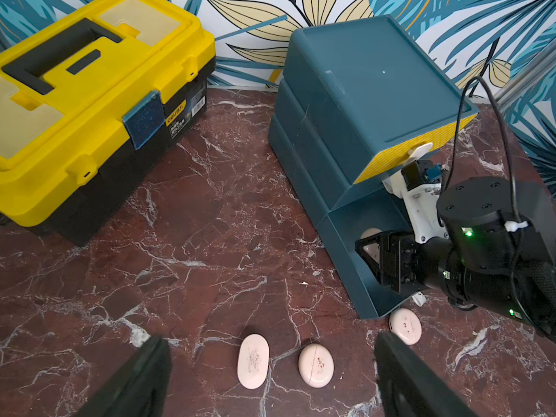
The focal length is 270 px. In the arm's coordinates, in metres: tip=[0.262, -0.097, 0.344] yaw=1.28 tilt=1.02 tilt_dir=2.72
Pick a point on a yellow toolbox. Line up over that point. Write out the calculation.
Yellow toolbox: pixel (79, 106)
Going straight down, the gripper lands at: (220, 357)
Gap right in the picture ~ -0.190 m
Gap up in the picture ~ 0.230 m
Picture right, in the arm's axes = (cos(yaw), sin(yaw)) = (cos(1.28), sin(1.28)) = (0.287, 0.958)
Picture up, in the arm's axes = (-sin(yaw), cos(yaw)) = (-0.958, 0.287)
Move = gap right * picture right + gap up * picture up = -0.190 * (0.287, 0.958) + 0.230 * (-0.958, 0.287) = (-0.275, -0.116) m
New position = tip + move = (0.262, -0.097) + (-0.275, -0.116) = (-0.013, -0.213) m
Distance to move = sqrt((-0.275)**2 + (-0.116)**2) = 0.298 m
Lined up to begin with (within 0.02 m)? 0.298 >= 0.02, so no
